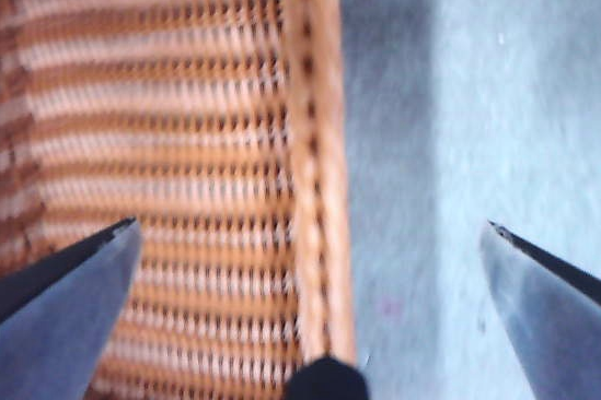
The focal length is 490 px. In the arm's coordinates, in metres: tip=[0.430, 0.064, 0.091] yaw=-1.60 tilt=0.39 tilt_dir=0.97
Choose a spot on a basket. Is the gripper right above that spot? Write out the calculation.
Basket: pixel (152, 56)
Where the gripper would land: (377, 173)
Error right in the image ≈ -0.090 m
Error up in the image ≈ 0.045 m
Image right, in the arm's axes = (cos(yaw), sin(yaw)) = (cos(-1.60), sin(-1.60)) = (-0.029, -1.000)
Image up, in the arm's axes = (-sin(yaw), cos(yaw)) = (1.000, -0.029)
Move = error right * image right + error up * image up = -0.090 * (-0.029, -1.000) + 0.045 * (1.000, -0.029) = (0.048, 0.089) m
Goal = tip + move = (0.430, 0.064) + (0.048, 0.089) = (0.478, 0.153) m
Distance to move = sqrt(0.048^2 + 0.089^2) = 0.101 m
Lined up (within 0.02 m)? 0.101 >= 0.02, so no
